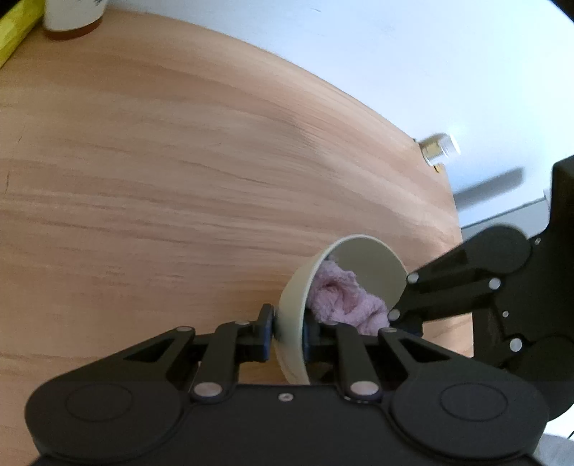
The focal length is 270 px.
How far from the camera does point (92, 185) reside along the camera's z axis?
15.3 cm

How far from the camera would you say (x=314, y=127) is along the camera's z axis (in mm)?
303

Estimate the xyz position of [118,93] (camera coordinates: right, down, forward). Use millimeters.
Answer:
(-148, -143, 170)

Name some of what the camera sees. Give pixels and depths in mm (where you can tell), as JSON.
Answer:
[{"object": "pink fluffy cloth", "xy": [341, 297]}, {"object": "round wooden table", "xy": [179, 179], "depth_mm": 195}, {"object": "small white jar", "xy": [439, 148], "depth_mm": 473}, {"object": "pale cream bowl", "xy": [362, 261]}]

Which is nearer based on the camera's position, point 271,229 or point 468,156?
point 271,229

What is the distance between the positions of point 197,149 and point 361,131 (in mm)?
256

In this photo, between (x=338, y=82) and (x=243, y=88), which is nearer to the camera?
(x=243, y=88)

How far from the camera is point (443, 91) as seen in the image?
352 mm

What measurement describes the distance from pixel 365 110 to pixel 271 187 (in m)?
0.270

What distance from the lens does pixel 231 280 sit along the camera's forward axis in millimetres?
207

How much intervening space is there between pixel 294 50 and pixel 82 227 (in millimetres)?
336

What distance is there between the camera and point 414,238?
15.50 inches

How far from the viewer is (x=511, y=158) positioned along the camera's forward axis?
506mm

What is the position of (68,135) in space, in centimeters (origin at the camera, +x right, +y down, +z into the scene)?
(-16.9, -9.4, 14.2)

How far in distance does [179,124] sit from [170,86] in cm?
4.8

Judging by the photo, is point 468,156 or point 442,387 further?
point 468,156

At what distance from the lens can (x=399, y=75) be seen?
0.333 metres

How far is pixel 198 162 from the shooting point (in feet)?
0.681
